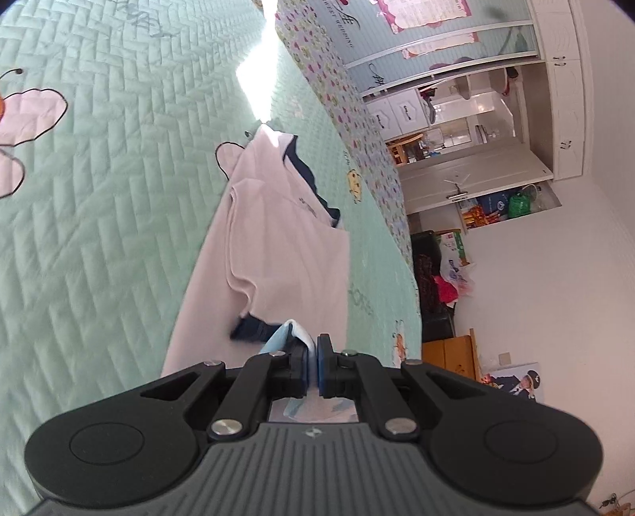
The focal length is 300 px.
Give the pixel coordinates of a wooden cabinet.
453,353
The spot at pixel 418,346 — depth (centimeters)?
Roughly 84.8 cm.
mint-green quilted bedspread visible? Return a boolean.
true
